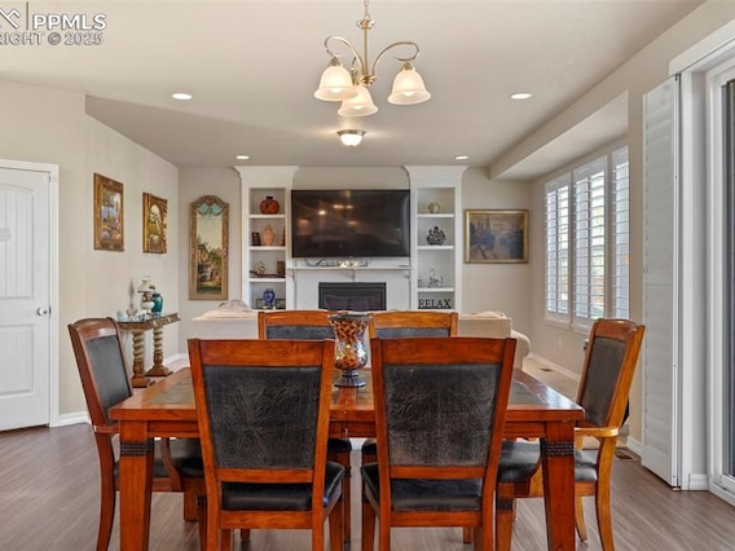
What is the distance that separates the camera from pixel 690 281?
3.26 metres

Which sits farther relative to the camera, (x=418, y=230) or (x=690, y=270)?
(x=418, y=230)

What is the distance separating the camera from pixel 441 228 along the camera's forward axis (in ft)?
27.7

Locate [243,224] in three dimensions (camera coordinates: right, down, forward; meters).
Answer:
(-1.73, -0.71, 8.05)

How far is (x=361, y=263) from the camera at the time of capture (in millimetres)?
8070

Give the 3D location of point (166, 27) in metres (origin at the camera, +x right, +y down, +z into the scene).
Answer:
(-1.18, -1.46, 3.38)

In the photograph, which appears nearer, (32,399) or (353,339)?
(353,339)

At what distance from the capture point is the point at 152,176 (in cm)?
708

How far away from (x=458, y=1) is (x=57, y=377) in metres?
4.00

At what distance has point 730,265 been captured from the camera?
315 cm

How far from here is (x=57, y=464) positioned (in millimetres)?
3639

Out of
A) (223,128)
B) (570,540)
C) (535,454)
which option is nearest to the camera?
(570,540)

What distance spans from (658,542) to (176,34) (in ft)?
12.2

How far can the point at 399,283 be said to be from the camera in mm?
8117

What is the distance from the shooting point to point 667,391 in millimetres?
3360

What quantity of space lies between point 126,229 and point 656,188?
509 centimetres

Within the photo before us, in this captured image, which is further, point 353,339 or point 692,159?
point 692,159

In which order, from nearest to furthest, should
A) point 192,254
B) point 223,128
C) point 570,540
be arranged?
point 570,540 → point 223,128 → point 192,254

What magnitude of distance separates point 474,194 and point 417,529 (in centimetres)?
616

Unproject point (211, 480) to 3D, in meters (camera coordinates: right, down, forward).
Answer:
(-0.49, 0.65, 1.81)

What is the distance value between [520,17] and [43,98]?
3.66 meters

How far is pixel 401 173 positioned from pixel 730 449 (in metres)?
5.77

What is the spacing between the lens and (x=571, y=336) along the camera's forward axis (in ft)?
22.1
